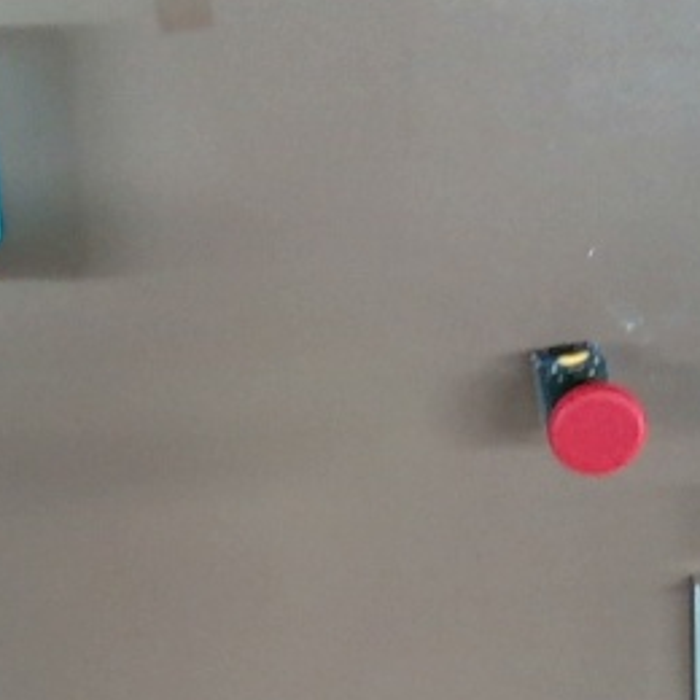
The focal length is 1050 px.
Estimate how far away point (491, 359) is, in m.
0.486
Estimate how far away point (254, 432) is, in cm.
50.4
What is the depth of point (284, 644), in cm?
54.1
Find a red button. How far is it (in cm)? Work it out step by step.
Location: (596, 426)
Endpoints: (547, 428), (644, 428)
Apparent size = 644 - 547 = 97 px
Actual size ≈ 3.8 cm
Depth = focal length · actual size / apparent size = 1050 · 3.8 / 97 = 41.1 cm
